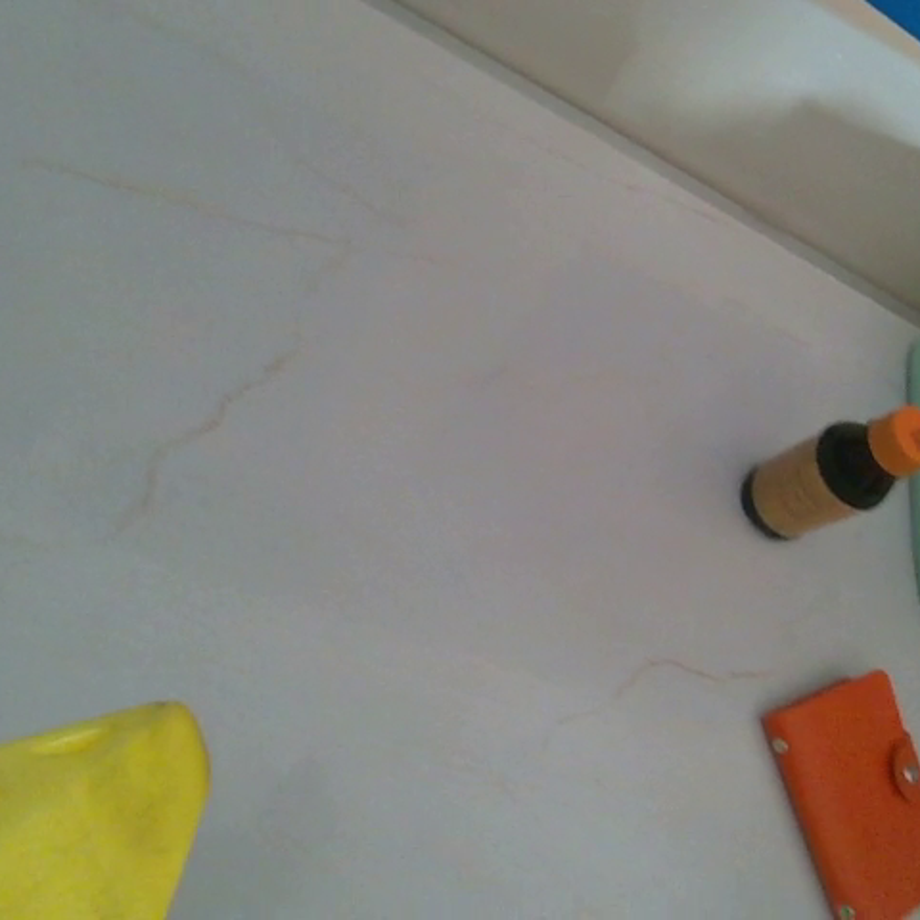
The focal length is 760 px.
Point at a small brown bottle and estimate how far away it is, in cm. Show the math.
Position in the image: (840, 474)
Edge pixels: (822, 431), (861, 508)
Size in pixels = sqrt((861 - 822)^2 + (508 - 431)^2) = 86 px
Actual size ≈ 3.9 cm
Distance = focal length * actual size / size in pixels = 760 * 3.9 / 86 = 34.5 cm
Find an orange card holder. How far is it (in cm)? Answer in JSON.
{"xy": [882, 848], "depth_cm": 34.3}
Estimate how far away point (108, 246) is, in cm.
29.6
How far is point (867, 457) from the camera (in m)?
0.334
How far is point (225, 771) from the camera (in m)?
0.254
